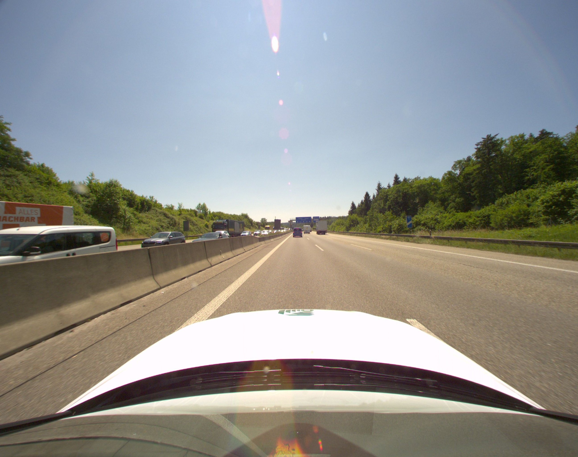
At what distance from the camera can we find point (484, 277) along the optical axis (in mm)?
6582

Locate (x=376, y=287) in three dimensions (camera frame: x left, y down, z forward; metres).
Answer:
(-2.17, 1.56, 5.66)

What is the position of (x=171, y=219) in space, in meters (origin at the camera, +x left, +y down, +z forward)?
(25.45, -1.58, 45.33)

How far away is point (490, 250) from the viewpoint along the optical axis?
13815 millimetres

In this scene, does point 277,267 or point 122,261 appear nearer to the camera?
point 122,261

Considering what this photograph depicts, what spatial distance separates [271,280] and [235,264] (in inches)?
149

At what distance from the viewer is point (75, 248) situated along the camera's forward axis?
6.81 meters

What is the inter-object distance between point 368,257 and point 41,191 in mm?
36695

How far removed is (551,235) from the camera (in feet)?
47.0

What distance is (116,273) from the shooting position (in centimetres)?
468

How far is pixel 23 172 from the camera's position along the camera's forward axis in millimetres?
26388

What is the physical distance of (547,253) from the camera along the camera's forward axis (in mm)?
10700

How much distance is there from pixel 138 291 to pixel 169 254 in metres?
1.70

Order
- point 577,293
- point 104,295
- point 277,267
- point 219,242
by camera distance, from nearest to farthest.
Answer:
point 104,295 < point 577,293 < point 277,267 < point 219,242

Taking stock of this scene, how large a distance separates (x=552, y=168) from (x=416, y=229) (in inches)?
1935

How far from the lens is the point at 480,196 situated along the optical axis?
56736 millimetres

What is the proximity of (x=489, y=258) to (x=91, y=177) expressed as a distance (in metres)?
50.6

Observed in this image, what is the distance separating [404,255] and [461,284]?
6.45 m

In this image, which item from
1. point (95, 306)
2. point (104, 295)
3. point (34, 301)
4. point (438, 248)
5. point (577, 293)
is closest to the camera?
point (34, 301)

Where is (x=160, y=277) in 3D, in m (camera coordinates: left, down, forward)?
(3.73, 1.39, 6.06)

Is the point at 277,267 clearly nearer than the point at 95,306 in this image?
No

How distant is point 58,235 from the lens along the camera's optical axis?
6.40m

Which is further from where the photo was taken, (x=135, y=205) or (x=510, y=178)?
(x=510, y=178)
